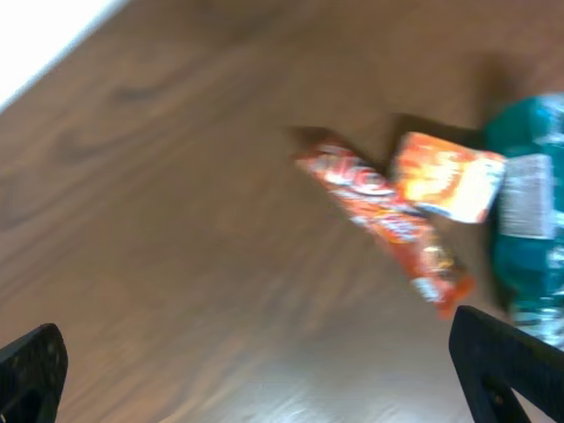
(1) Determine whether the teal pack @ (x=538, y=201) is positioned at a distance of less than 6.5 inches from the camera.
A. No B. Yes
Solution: A
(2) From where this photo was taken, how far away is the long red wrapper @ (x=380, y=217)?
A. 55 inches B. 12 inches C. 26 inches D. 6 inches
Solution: B
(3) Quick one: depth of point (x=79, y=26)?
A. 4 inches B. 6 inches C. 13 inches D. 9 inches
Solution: C
